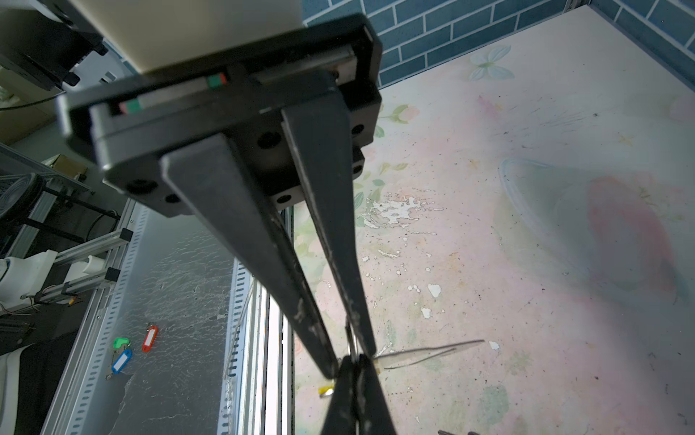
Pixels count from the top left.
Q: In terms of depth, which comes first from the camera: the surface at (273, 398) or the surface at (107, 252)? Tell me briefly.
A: the surface at (273, 398)
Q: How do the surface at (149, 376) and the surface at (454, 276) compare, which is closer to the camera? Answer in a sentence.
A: The surface at (454, 276) is in front.
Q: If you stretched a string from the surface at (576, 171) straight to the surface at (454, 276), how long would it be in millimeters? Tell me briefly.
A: About 252 mm, straight-line.
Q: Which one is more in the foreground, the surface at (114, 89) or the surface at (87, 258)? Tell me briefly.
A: Going with the surface at (114, 89).
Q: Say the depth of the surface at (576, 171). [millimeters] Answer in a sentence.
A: I'd say 390 mm.
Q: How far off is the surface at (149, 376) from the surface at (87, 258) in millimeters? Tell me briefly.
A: ~481 mm
